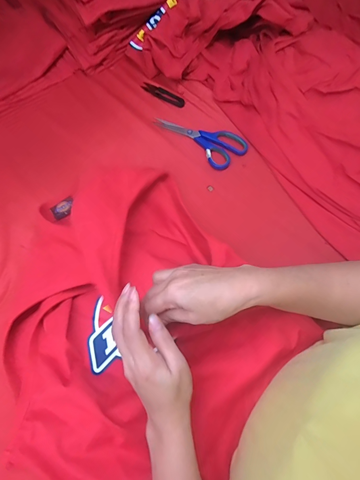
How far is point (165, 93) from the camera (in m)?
0.549
